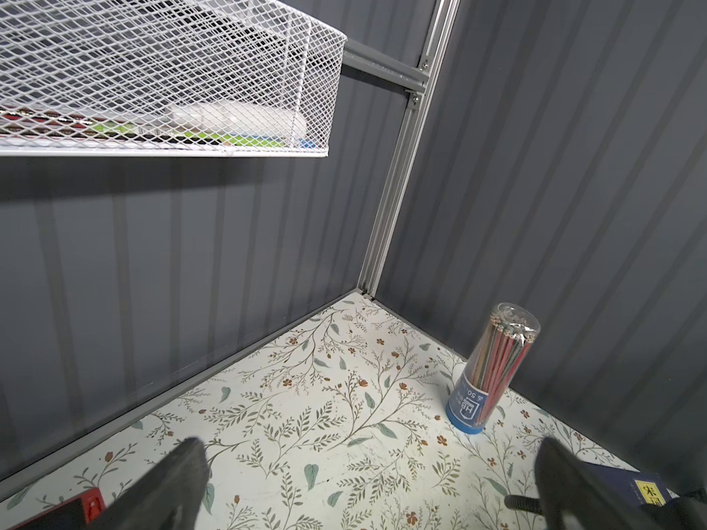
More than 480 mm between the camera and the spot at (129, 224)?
no
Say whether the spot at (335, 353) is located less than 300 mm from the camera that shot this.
no
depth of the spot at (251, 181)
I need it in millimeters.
460
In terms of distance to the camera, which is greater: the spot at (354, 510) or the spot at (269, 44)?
spot at (354, 510)
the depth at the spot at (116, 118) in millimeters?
214
